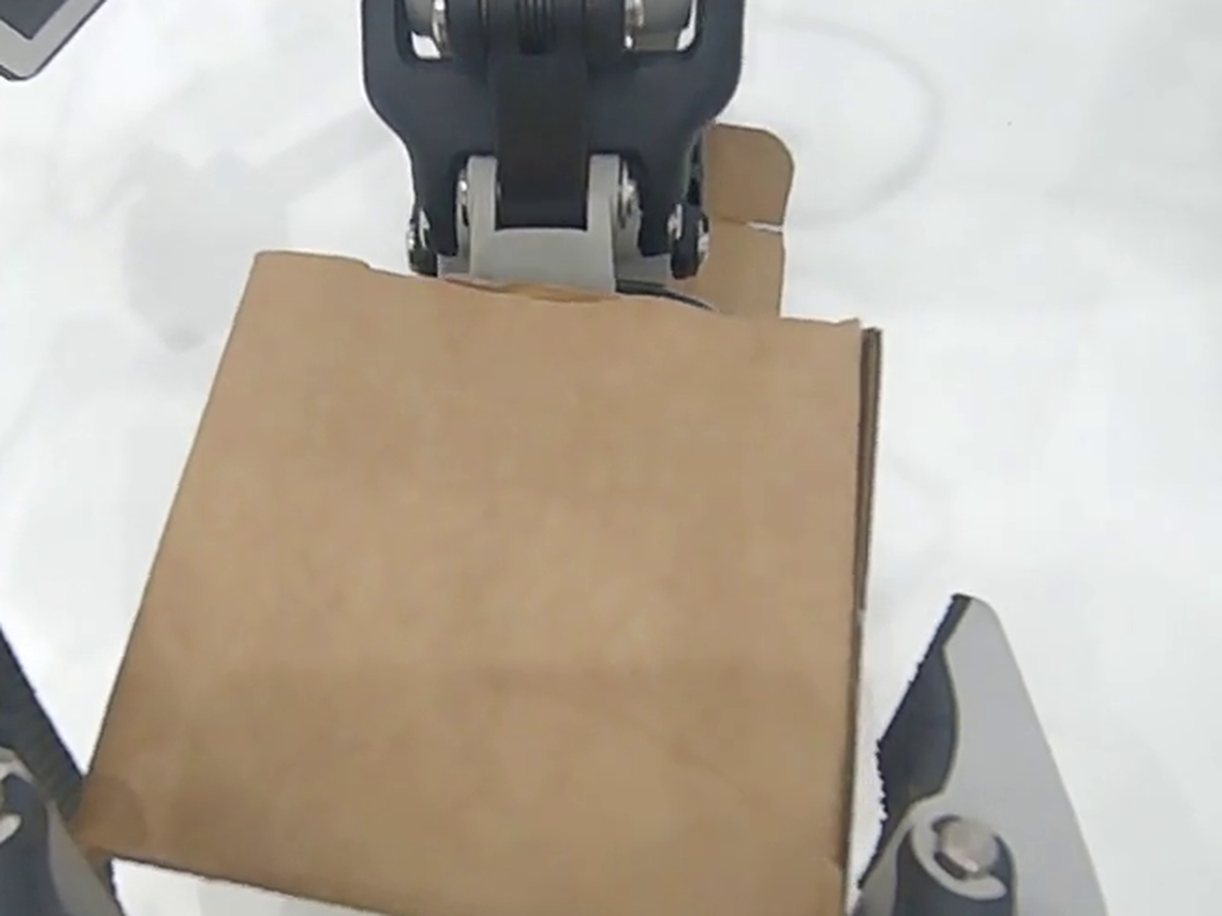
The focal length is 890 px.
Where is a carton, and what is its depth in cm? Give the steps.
Pixel: (505, 623)
Endpoints: (192, 452), (862, 582)
Size in pixels = √((862 - 192)² + (582 - 452)²) = 682 px
Real size ≈ 8.3 cm
Distance = focal length × real size / size in pixels = 890 × 8.3 / 682 = 10.8 cm
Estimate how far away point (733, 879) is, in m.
0.090
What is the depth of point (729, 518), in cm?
10.5
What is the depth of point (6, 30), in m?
0.146
